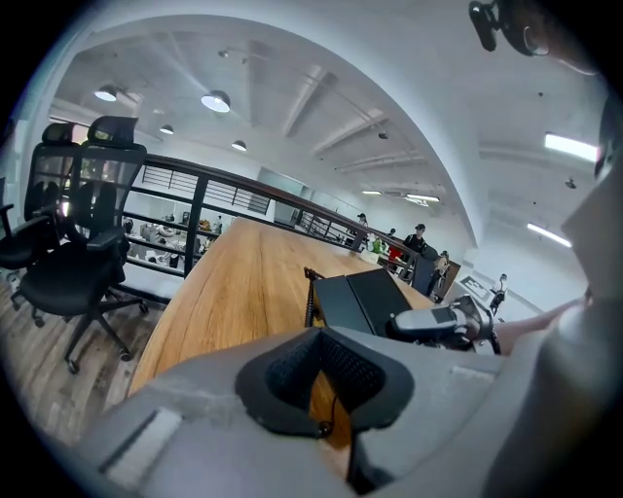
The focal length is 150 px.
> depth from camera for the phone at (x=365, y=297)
19 cm.
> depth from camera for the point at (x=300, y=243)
75 cm.
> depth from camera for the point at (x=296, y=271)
43 cm.
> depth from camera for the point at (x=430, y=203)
446 cm.
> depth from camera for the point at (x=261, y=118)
372 cm.
